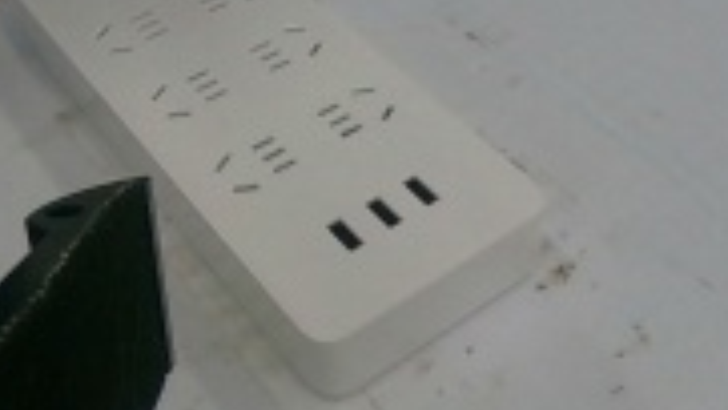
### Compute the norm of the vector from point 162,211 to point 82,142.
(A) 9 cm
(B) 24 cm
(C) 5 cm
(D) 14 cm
C

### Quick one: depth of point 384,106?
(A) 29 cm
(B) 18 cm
A

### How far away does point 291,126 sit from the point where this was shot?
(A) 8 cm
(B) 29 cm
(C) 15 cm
B

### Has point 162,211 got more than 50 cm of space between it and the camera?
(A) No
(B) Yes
A

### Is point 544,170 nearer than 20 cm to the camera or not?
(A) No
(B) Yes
A

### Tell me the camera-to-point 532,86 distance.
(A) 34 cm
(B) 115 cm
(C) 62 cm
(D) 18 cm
A

